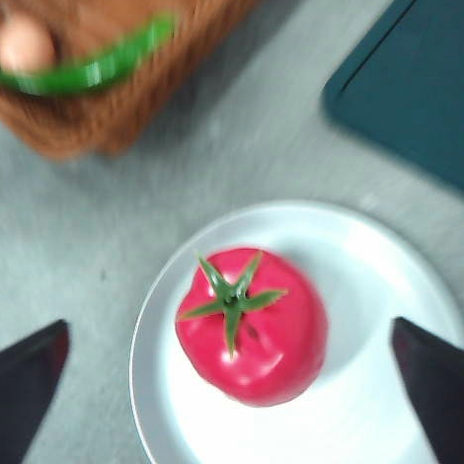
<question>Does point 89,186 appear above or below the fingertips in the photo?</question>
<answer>above</answer>
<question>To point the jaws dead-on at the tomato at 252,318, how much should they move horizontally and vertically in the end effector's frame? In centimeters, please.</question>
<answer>1.0 to the right and 4.6 down</answer>
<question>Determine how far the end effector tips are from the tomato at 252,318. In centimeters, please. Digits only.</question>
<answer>9.1</answer>
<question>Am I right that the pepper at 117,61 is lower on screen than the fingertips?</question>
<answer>no</answer>
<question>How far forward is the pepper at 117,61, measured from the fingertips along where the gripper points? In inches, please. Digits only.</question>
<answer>9.8</answer>
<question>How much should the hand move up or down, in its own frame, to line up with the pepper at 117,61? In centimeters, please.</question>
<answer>6.6 up</answer>
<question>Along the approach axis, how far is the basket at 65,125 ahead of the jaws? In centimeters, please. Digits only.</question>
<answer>24.5</answer>
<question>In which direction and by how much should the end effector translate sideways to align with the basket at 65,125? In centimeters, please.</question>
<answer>12.7 to the left</answer>
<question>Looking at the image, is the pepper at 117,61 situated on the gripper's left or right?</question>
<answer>left</answer>
